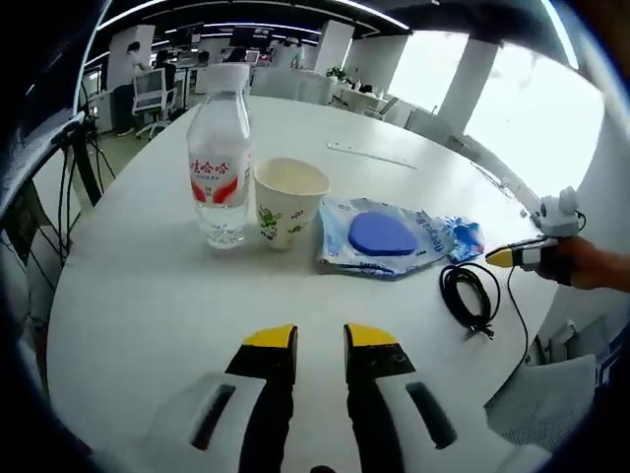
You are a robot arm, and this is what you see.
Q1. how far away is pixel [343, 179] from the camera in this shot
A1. 0.376 meters.

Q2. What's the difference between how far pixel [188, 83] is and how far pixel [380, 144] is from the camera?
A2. 1.677 meters.

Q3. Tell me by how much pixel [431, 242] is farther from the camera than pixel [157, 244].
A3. 0.105 meters.

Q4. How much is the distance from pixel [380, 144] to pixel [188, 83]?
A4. 3.795 meters.

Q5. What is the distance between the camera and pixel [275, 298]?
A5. 0.185 meters.

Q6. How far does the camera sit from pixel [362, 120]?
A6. 0.861 meters.

